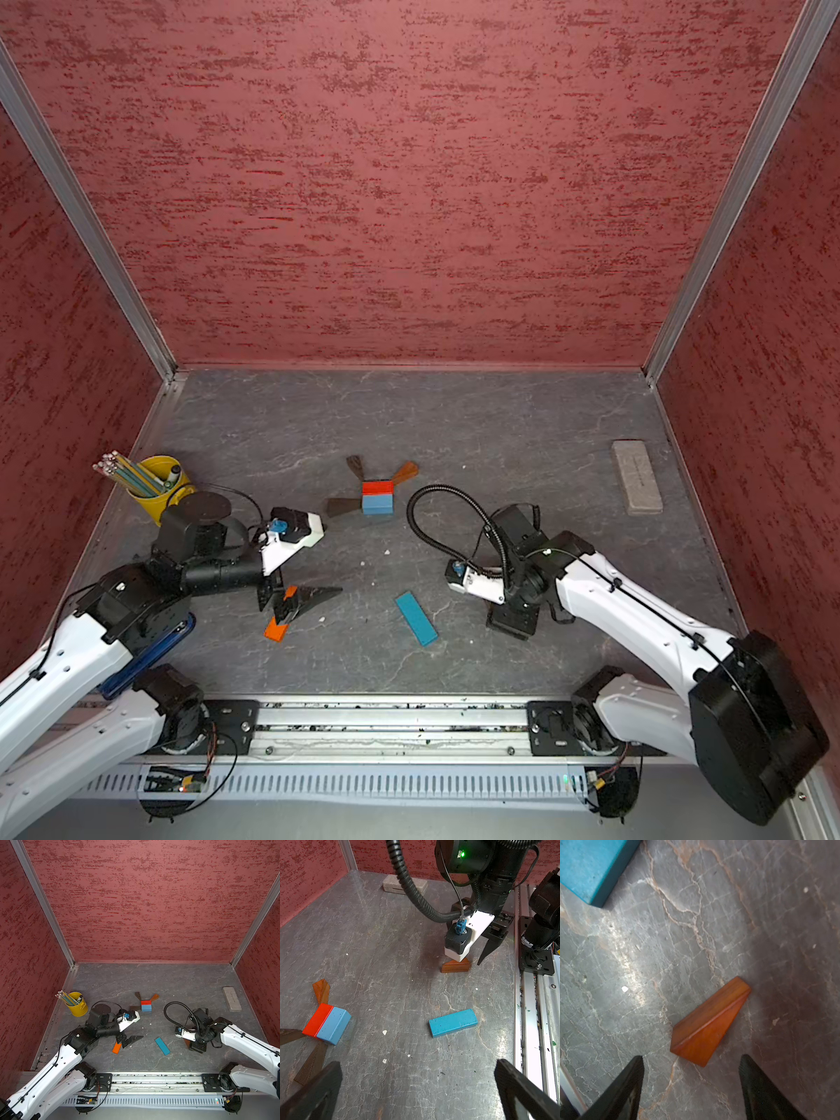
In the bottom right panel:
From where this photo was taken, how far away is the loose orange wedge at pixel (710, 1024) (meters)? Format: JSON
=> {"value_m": 0.098}
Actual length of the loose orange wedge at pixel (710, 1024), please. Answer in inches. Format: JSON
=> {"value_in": 2.4}
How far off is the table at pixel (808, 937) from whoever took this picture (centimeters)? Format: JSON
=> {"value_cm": 11.7}
